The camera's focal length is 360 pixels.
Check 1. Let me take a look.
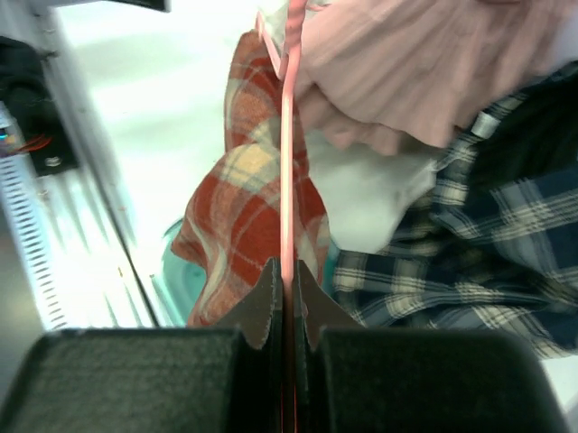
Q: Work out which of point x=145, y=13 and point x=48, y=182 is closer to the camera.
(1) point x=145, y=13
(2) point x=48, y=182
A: 2
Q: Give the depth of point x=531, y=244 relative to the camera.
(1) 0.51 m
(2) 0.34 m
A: 2
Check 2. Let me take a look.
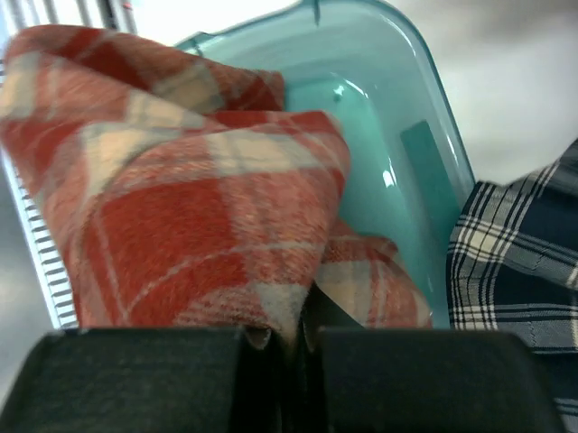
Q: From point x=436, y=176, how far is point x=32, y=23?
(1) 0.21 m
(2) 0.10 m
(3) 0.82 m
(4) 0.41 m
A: 4
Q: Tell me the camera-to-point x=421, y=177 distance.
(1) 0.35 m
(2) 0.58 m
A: 1
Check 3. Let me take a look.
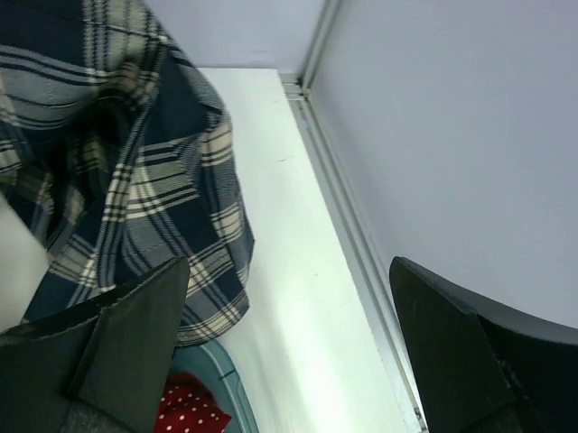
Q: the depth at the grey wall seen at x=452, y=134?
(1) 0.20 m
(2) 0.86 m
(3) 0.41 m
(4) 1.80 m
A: 3
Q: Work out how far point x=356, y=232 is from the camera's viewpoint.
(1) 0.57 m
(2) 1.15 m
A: 1
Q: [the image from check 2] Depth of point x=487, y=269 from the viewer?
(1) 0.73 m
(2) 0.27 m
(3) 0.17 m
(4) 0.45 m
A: 2
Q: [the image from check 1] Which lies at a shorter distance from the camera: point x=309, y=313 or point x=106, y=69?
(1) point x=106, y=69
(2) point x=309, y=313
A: 2
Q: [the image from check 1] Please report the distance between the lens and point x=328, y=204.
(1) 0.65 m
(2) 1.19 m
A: 1
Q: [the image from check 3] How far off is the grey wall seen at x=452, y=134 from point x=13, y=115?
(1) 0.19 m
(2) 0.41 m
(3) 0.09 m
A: 2
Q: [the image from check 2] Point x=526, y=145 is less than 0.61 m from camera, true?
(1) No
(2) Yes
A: 2
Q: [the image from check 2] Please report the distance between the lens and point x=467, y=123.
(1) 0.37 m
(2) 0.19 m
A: 1
